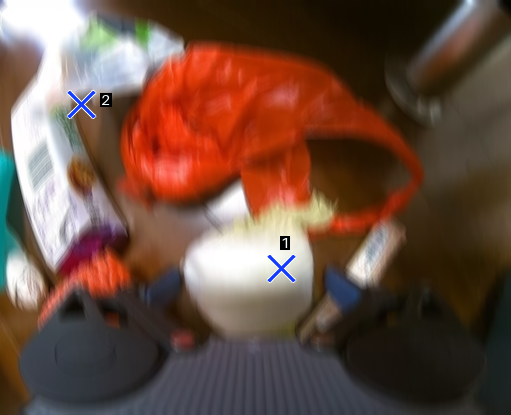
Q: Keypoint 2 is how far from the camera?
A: ~6.0 inches
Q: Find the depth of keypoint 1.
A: ~4.9 inches
